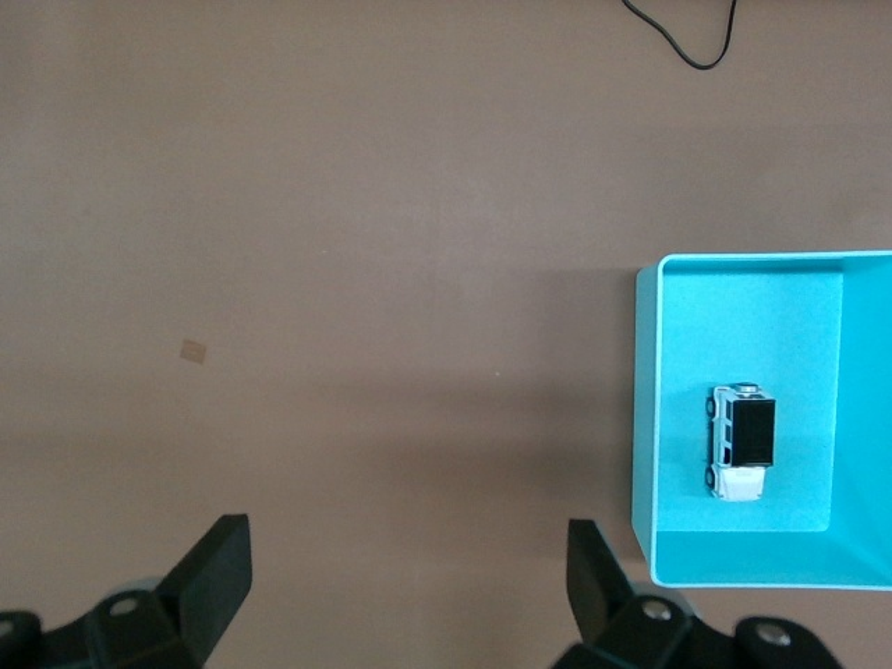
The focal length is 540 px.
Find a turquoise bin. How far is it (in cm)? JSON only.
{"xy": [797, 324], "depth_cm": 58.6}
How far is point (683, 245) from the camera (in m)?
0.583
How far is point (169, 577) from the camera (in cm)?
11.7
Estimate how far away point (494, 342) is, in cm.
60.4
